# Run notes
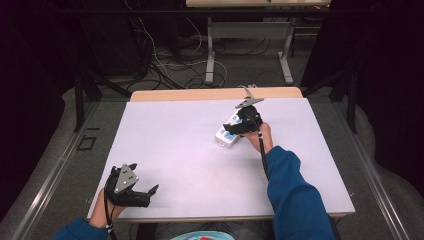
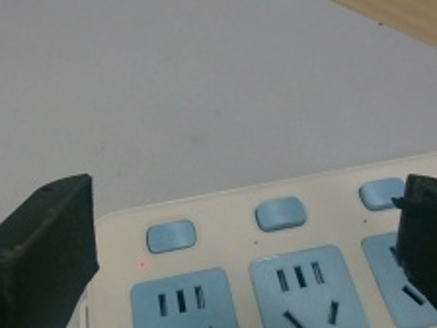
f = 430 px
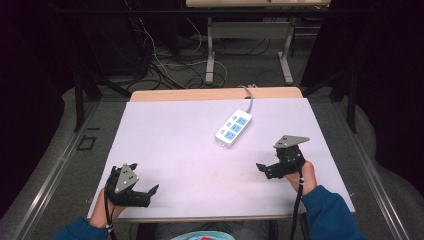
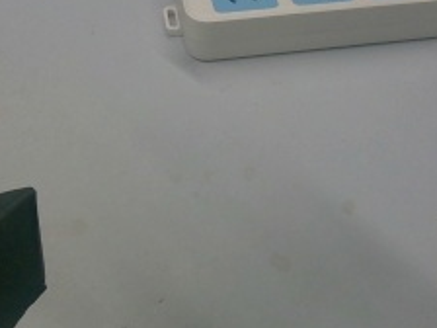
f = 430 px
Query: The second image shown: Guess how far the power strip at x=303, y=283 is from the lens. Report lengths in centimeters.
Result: About 14.6 centimeters
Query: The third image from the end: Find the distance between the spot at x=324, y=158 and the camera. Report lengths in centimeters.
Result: About 21.3 centimeters
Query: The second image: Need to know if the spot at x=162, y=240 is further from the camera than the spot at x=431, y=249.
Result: Yes
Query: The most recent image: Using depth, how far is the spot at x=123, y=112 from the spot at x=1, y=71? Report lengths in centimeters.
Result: About 7.6 centimeters
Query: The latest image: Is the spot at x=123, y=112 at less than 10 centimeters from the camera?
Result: No
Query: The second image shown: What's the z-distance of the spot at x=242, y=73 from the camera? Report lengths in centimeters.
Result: About 25.0 centimeters
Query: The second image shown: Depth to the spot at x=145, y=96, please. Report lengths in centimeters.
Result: About 24.0 centimeters
